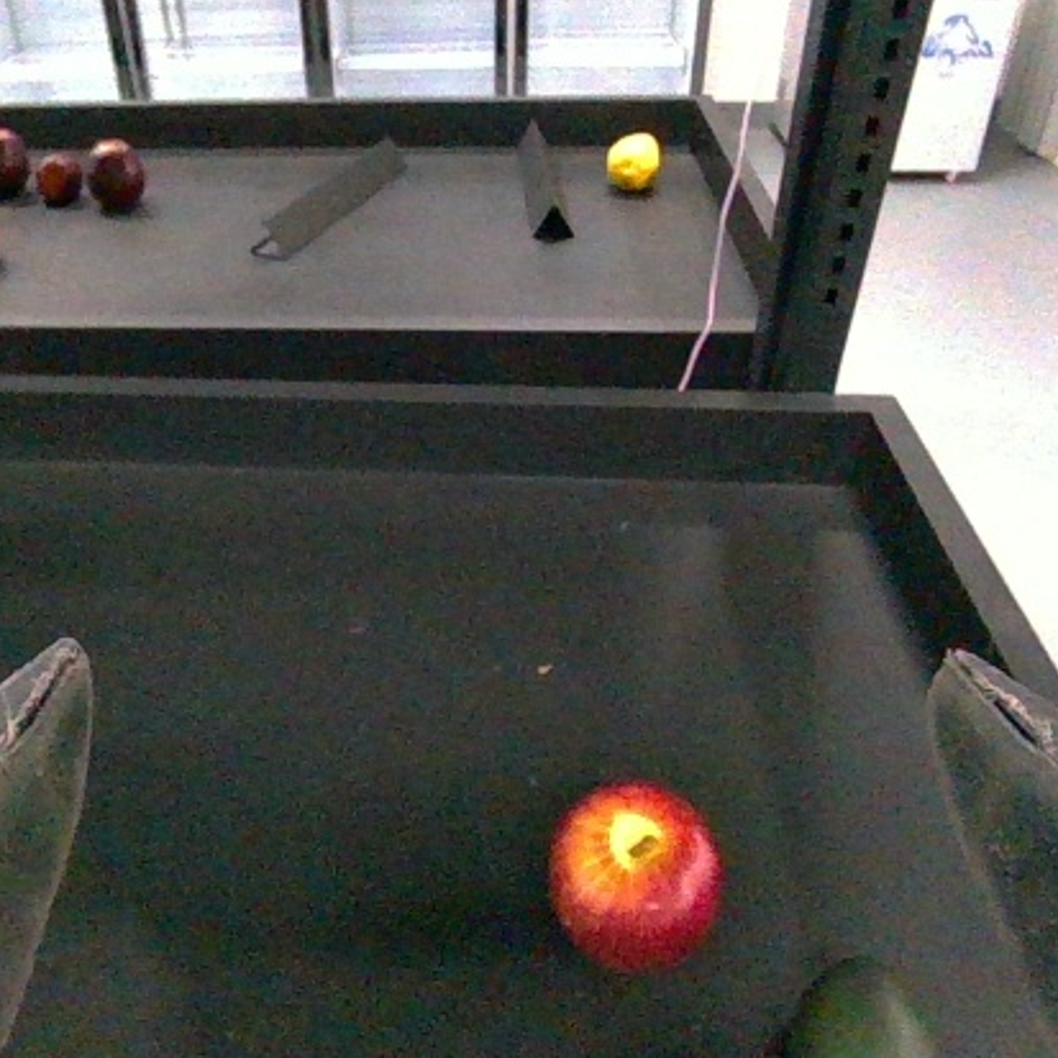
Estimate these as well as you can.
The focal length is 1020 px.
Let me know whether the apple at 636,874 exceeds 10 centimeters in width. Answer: no
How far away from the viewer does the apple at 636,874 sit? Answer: 18.0 inches
